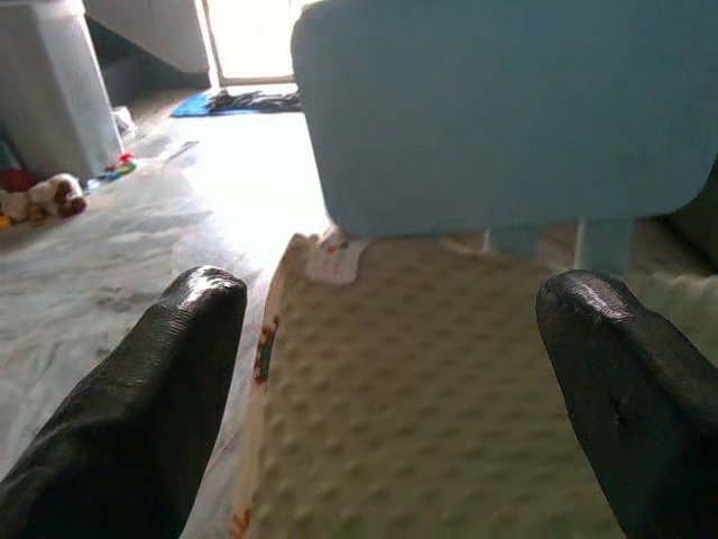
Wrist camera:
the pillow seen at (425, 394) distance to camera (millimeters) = 311
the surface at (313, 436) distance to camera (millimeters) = 295
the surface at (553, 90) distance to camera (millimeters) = 360
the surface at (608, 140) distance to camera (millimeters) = 385
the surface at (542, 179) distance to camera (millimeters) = 394
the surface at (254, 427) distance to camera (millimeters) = 322
